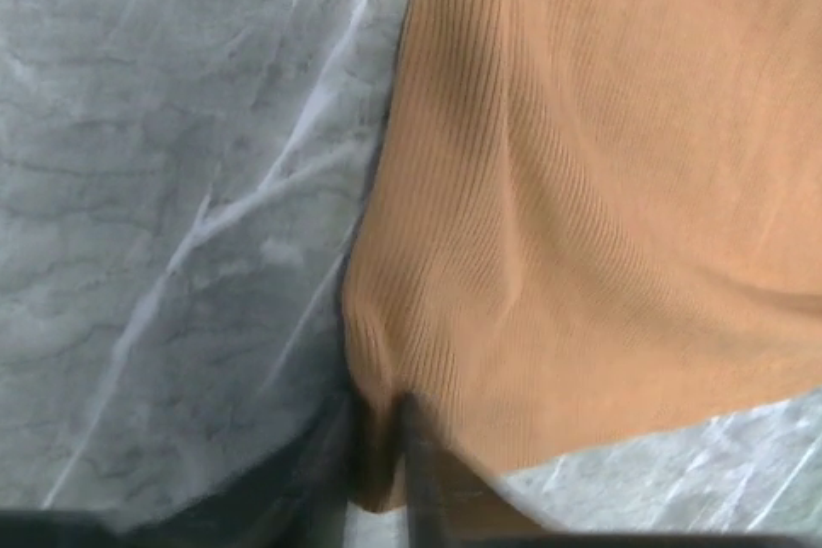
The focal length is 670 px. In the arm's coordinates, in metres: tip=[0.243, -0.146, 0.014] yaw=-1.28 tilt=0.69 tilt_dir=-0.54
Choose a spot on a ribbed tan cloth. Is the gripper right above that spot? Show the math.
Ribbed tan cloth: at (661, 208)
Going straight down, the gripper lands at: (376, 403)
Offset right in the image ≈ 0.082 m
Offset up in the image ≈ 0.035 m
Image right, in the arm's axes = (cos(yaw), sin(yaw)) = (cos(-1.28), sin(-1.28)) = (0.287, -0.958)
Image up, in the arm's axes = (-sin(yaw), cos(yaw)) = (0.958, 0.287)
Move = offset right × image right + offset up × image up = 0.082 × (0.287, -0.958) + 0.035 × (0.958, 0.287) = (0.057, -0.069) m
Target = tip + move = (0.243, -0.146) + (0.057, -0.069) = (0.300, -0.215) m
Distance to move = √(0.057² + (-0.069)²) = 0.089 m
Lined up (within 0.02 m)? 0.089 ≥ 0.02, so no
